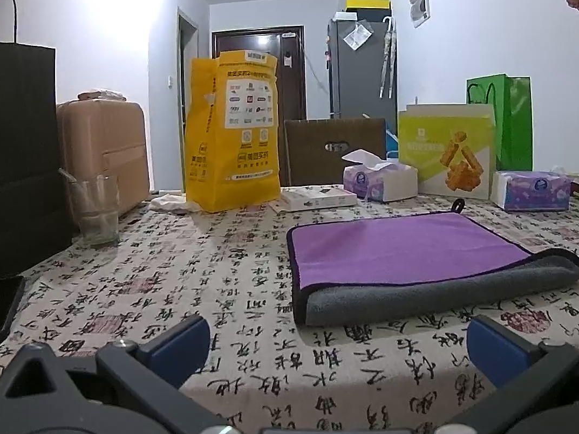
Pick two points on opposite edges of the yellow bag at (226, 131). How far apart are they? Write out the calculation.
Real size ≈ 18.7 cm
Endpoints: (185, 132), (278, 130)
Apparent size = √((278 - 185)² + (132 - 130)²) = 93 px
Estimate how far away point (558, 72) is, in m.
1.107
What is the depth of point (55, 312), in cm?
31.3
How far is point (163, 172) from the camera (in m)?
3.062
